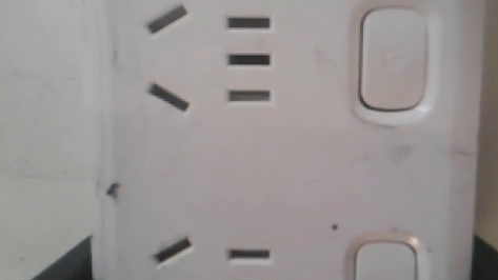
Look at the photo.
If someone pokes the left side of the white power strip from the camera's perspective, does it slide farther or closer with respect to the switch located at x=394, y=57?

closer

One person says the white power strip is left of the switch in the camera view; another says right. Which word did the mistaken person use: right or left?

right

